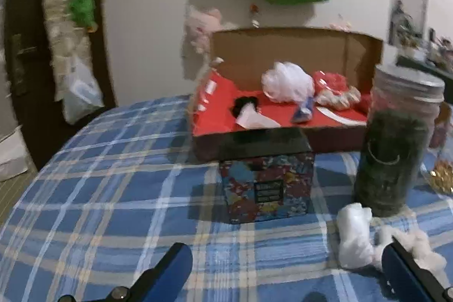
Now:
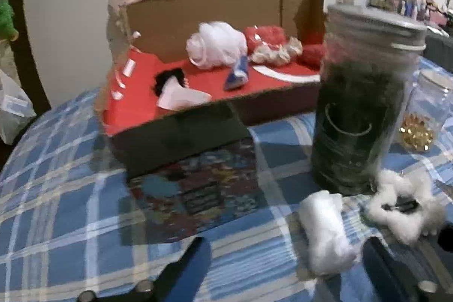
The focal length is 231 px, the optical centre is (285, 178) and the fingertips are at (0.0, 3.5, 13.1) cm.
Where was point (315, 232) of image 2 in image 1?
[345, 232]
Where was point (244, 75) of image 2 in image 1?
[309, 113]
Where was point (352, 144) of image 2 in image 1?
[385, 171]
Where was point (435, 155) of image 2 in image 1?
out of view
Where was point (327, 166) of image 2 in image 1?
[364, 188]
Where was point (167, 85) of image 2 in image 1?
[245, 109]
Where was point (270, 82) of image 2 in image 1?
[330, 122]
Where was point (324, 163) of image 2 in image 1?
[362, 186]
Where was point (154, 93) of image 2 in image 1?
[231, 114]
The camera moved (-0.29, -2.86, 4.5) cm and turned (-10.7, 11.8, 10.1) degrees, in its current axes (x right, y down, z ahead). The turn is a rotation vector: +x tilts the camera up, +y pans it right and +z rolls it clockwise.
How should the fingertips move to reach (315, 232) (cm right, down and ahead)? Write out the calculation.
In image 1: (345, 232)
Lens distortion: small
Without the rotation = (345, 232) rotated by (10.7, -11.8, -10.1) degrees = (300, 180)
Disparity in y = 180 − 232 = -52 px
Pixels from centre = 180 − 178 = 2 px
Depth = (focal length × move down − pixels from centre × move ahead) / disparity = (231 × (-2.86) − 2 × 4.5) / (-52) = (-660.66 − 9) / (-52) = -669.66 / (-52) = 12.9 cm
Right of the camera = (x − centre x) × depth / focal length = (315 − 285) × 12.9 / 231 = 1.7 cm
Down from the camera = (y − centre y) × depth / focal length = (232 − 178) × 12.9 / 231 = 3.0 cm
Offset = (right, down, depth) − fingertips = (1.7, 3.0, 12.9) − (0.0, 3.5, 13.1) = (1.7, -0.5, -0.2) cm
Between the fingers? yes
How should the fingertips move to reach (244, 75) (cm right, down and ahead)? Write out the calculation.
In image 1: (309, 113)
Lens distortion: too large to triangulate
Depth ≈ 24.6 cm
Right of the camera ≈ -4.8 cm
Down from the camera ≈ -12.0 cm
Offset = (right, down, depth) − fingertips = (-4.8, -12.0, 24.6) − (0.0, 3.5, 13.1) = (-4.8, -15.5, 11.5) cm
Between the fingers? no
